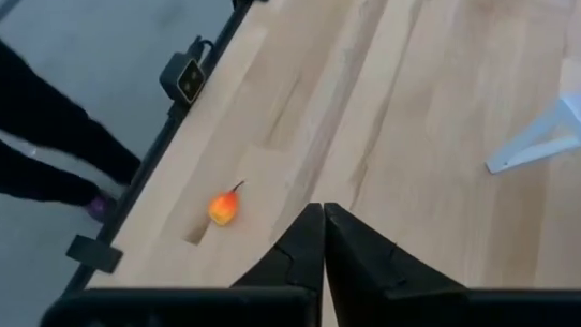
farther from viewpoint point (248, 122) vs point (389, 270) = point (248, 122)
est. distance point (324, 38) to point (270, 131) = 16 centimeters
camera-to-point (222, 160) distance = 41 centimeters
